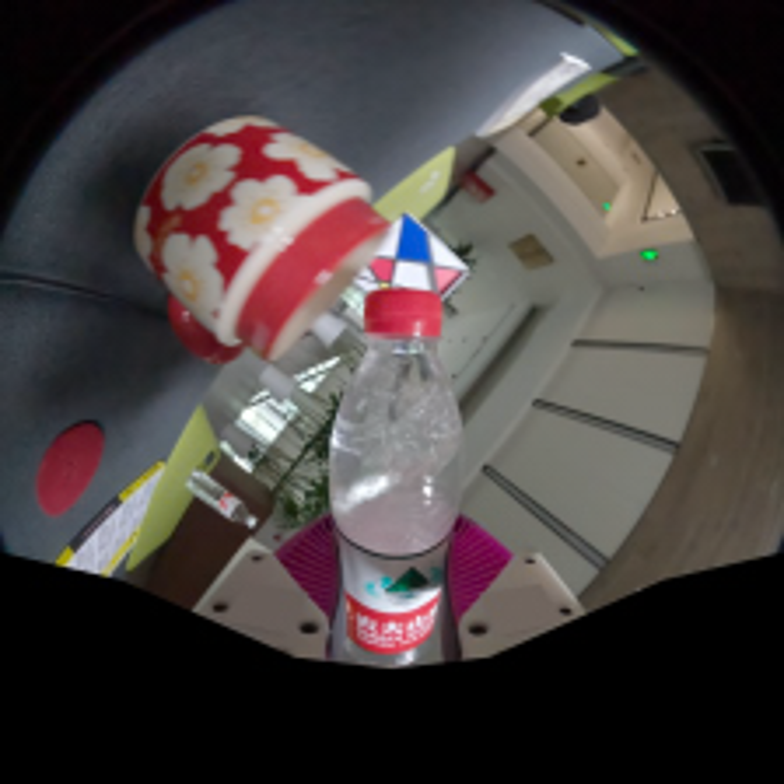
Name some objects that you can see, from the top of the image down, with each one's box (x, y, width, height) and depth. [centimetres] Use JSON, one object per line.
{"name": "red floral mug", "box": [133, 116, 255, 248], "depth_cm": 7.2}
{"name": "pyramid puzzle cube", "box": [354, 214, 115, 84], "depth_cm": 66.6}

